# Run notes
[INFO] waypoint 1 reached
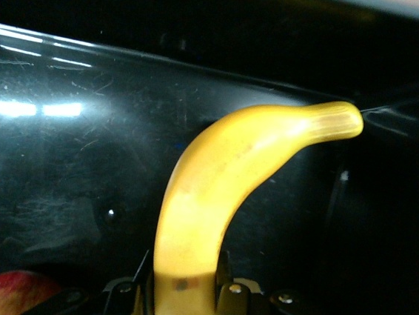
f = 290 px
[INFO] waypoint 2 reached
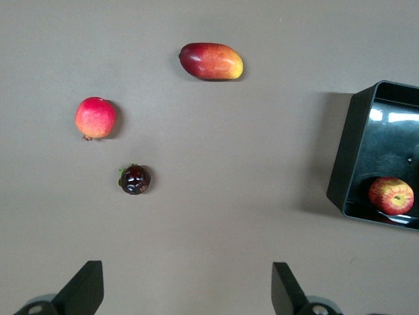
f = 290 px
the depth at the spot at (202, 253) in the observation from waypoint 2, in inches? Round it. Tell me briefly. Its depth is about 25 inches.
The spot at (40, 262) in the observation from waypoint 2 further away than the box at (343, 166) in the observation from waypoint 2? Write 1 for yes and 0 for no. 1
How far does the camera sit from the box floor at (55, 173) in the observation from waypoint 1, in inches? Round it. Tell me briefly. About 7 inches.
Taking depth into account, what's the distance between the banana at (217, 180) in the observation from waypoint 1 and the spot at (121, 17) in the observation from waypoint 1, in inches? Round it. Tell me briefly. My estimate is 4 inches.
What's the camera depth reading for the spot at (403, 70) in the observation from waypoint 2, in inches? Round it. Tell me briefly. The camera is 23 inches from the spot at (403, 70) in the observation from waypoint 2.
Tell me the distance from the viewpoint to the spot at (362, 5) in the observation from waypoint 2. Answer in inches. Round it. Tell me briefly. Depth: 22 inches.
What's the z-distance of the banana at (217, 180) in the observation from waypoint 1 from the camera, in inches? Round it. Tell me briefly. Estimated at 5 inches.
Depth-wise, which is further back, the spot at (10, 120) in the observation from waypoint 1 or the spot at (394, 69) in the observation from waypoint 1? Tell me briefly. The more distant is the spot at (10, 120) in the observation from waypoint 1.
